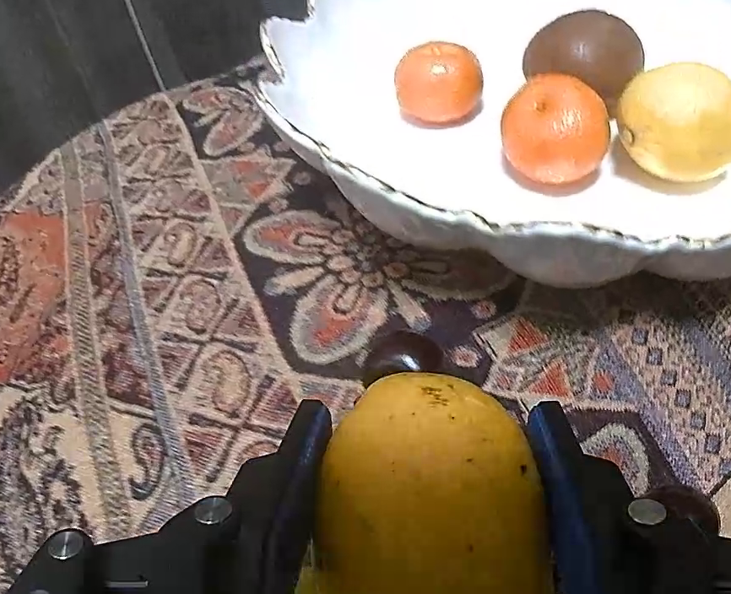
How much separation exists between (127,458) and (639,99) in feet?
0.803

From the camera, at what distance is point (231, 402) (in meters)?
0.185

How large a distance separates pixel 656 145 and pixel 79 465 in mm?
262

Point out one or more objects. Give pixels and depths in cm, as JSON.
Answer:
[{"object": "lemon", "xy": [682, 120], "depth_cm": 16.7}, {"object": "patterned bench", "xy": [115, 299], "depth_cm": 22.5}, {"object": "big yellow mango", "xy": [435, 536], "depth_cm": 8.3}, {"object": "brown fruit", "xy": [585, 48], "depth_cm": 20.3}, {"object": "bowl", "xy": [351, 46], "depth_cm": 25.3}]

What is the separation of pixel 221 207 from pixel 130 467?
13.2 cm

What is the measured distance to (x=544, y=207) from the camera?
207 millimetres

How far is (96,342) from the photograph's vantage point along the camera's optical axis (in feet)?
0.695

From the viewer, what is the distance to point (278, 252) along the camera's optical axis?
0.736 ft

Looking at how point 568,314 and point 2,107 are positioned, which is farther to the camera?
point 2,107

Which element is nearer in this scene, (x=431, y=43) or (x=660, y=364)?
(x=660, y=364)

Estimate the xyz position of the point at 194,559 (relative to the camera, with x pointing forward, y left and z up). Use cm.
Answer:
(6.8, 2.7, -3.9)

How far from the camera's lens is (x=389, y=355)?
16.4 cm

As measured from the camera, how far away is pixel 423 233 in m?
0.161

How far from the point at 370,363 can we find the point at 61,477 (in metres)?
0.135

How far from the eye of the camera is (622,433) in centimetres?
15.2

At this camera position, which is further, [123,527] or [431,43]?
[431,43]

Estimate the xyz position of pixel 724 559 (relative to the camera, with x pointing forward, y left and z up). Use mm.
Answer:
(61, -56, -44)

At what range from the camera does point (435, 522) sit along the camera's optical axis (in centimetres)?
8.4
